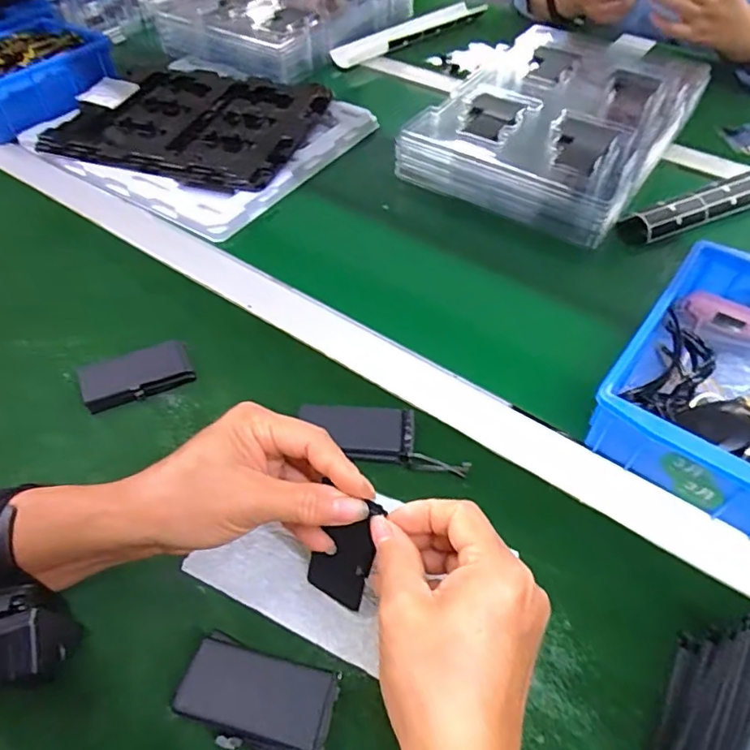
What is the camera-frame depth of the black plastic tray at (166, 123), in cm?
65.3
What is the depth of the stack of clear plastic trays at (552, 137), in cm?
65.0
